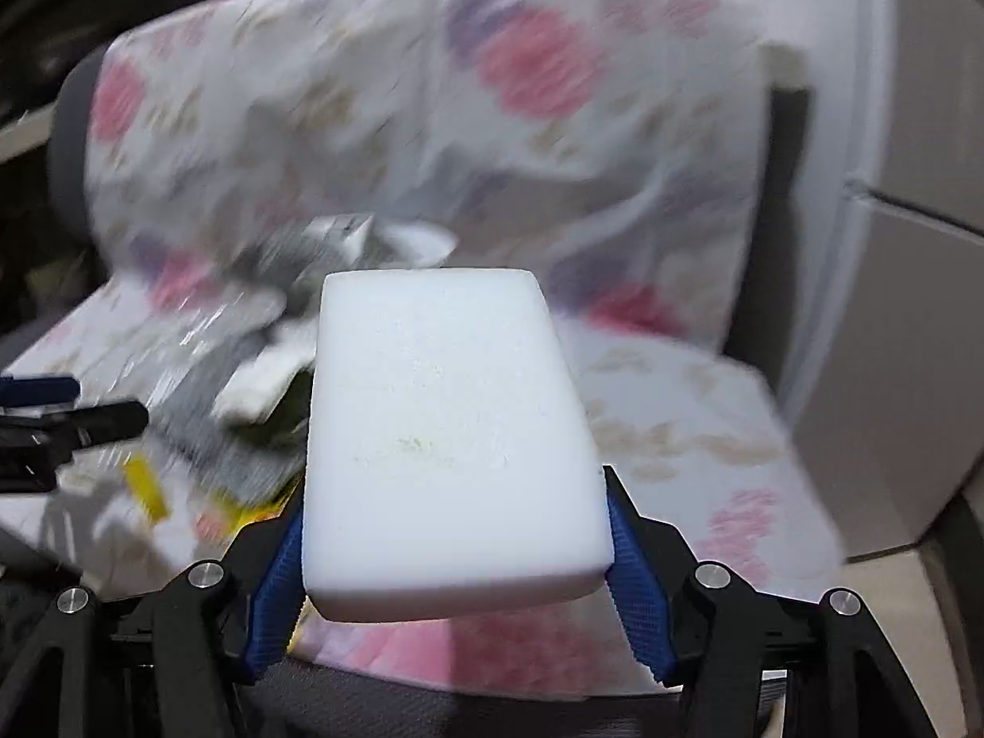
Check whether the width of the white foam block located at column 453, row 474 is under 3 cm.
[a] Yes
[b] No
b

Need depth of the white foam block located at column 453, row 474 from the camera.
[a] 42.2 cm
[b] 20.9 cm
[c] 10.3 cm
c

